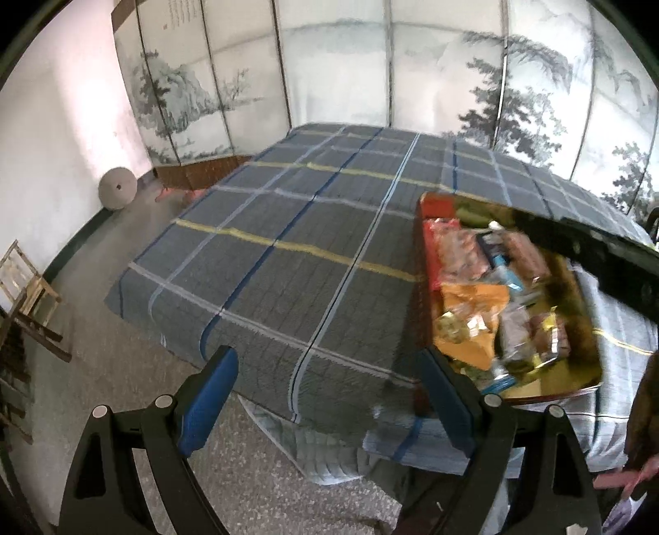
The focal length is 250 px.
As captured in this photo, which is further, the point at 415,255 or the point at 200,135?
the point at 200,135

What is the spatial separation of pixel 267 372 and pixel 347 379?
6.6cm

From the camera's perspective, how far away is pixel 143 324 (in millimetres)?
267

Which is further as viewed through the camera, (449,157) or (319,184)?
(449,157)

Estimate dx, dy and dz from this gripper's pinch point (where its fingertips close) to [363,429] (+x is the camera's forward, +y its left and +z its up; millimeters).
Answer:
(41, -27, -82)

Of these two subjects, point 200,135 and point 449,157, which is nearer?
point 449,157

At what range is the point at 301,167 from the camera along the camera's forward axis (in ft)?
1.485

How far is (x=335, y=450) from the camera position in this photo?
53.3 centimetres

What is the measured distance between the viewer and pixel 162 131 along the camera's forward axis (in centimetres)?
132.5

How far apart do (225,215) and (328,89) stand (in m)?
0.991

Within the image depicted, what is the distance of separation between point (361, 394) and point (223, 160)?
5.670ft

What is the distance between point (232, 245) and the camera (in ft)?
1.019

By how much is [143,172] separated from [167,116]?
4.712 feet

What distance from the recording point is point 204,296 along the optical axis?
258 millimetres

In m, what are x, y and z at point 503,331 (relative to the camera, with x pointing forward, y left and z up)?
(0.173, -0.146, -0.044)

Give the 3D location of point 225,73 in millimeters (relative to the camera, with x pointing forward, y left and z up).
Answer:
(974, 576, 1146)

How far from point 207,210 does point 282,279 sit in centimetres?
22.4

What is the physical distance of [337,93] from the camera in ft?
3.107

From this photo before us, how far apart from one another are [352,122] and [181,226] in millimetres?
1028

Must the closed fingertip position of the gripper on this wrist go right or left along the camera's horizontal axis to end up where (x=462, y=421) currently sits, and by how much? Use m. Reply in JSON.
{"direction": "right", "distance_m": 0.043}

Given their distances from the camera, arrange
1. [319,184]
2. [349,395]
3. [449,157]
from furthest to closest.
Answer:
[449,157]
[319,184]
[349,395]

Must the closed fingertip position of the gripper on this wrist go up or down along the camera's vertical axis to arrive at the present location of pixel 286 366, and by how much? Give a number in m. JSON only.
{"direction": "down", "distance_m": 0.038}

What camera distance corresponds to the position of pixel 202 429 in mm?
67

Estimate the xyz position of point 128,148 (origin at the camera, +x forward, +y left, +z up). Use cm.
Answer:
(185.1, 220.4, 144.0)

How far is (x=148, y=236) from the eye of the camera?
153.9cm

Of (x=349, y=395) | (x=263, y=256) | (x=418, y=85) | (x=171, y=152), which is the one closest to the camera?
(x=349, y=395)

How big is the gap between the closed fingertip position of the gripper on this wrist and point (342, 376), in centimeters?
7.6
